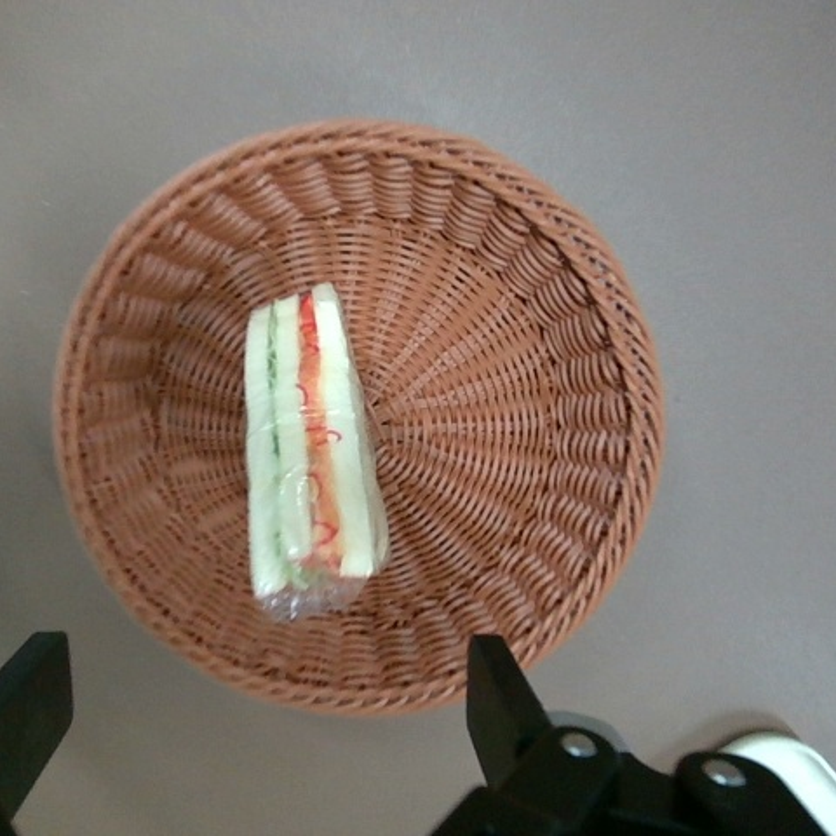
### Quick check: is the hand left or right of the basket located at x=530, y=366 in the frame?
left

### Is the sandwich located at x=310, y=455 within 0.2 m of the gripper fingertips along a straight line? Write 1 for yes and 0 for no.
1

